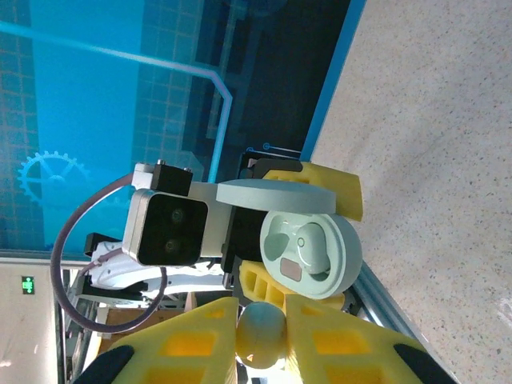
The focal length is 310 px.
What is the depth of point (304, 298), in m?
0.09
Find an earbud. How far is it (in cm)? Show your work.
Position in the image: (312, 243)
Endpoints: (307, 224), (316, 274)
Apparent size = sqrt((316 - 307)^2 + (274 - 224)^2) = 51 px
Real size ≈ 2.1 cm
Depth = focal length * real size / apparent size = 310 * 2.1 / 51 = 12.8 cm
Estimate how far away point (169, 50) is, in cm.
64.9
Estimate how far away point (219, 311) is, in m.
0.08
